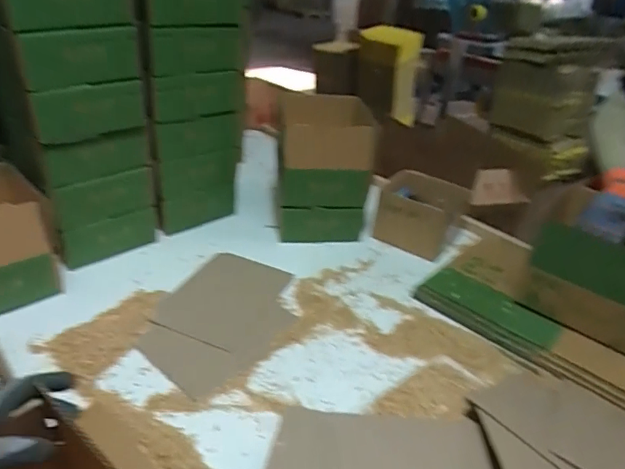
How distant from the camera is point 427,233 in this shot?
103.3 centimetres

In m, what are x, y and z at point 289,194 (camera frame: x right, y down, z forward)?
(-0.049, -0.084, 1.012)

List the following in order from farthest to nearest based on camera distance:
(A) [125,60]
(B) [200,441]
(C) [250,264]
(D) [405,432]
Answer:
(C) [250,264], (A) [125,60], (B) [200,441], (D) [405,432]

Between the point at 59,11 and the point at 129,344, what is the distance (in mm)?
512

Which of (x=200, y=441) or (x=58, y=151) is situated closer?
(x=200, y=441)

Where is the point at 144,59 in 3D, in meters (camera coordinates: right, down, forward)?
(-0.291, -0.304, 0.834)

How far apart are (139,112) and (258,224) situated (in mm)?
371

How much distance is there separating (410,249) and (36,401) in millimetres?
813

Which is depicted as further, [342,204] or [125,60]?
[342,204]

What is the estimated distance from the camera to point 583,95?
1.627 m

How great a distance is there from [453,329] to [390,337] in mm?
115

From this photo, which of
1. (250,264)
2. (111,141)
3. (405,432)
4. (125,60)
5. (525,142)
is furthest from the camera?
(525,142)

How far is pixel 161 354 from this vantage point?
2.526 ft

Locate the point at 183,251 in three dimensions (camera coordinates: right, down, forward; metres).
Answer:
(-0.272, 0.036, 1.013)

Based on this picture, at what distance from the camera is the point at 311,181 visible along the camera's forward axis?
0.983 m

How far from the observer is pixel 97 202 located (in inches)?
35.49

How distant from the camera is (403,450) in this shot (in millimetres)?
555

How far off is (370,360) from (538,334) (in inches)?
12.13

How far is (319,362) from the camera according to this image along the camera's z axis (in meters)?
0.783

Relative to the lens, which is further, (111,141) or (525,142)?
(525,142)

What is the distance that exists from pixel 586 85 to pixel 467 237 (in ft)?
2.918

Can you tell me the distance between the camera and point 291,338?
2.682 feet

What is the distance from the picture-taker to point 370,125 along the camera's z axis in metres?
0.992
